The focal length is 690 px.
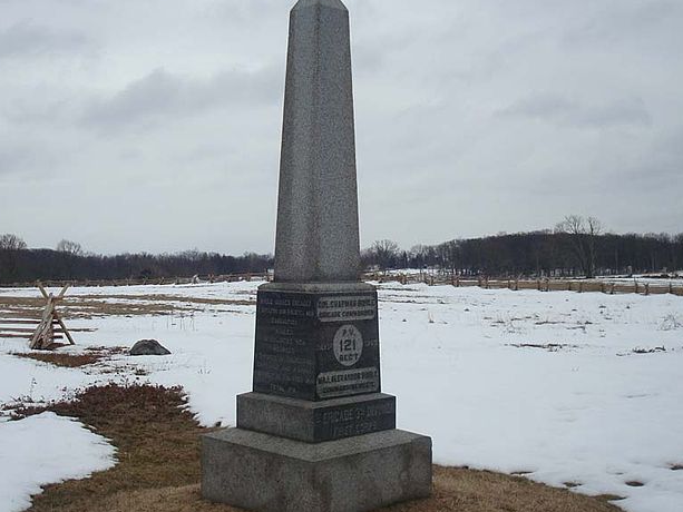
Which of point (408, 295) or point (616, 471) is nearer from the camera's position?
point (616, 471)

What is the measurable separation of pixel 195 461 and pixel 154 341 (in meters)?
10.3

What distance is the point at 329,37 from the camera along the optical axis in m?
6.63

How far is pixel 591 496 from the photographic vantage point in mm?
7169

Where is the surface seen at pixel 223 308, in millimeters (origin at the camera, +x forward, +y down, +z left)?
(36288, 2801, 6254)

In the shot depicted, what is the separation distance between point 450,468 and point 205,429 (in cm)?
397

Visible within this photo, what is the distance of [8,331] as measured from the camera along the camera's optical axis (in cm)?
2333

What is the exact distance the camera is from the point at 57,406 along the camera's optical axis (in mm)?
10904

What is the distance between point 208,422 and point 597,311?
2636 centimetres

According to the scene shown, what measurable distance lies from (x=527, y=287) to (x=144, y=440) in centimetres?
5555

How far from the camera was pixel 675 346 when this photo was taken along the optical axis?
1820cm

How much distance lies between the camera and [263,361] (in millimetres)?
6505

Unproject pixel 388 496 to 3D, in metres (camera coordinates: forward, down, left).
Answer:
(6.04, 2.09, -0.40)

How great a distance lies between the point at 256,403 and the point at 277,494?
3.11ft

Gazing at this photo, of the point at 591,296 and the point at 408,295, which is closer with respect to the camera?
the point at 591,296

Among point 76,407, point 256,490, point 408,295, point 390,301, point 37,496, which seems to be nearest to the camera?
point 256,490

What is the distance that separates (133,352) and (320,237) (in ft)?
42.5

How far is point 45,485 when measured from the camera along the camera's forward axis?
7.31 metres

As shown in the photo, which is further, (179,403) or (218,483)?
(179,403)

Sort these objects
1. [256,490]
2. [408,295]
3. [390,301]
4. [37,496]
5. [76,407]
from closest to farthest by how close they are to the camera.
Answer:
[256,490], [37,496], [76,407], [390,301], [408,295]

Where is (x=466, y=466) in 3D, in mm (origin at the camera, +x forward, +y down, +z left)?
(8404, 2525, -1486)

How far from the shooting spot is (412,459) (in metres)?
6.26

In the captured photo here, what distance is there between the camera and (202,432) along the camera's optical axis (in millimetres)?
10178
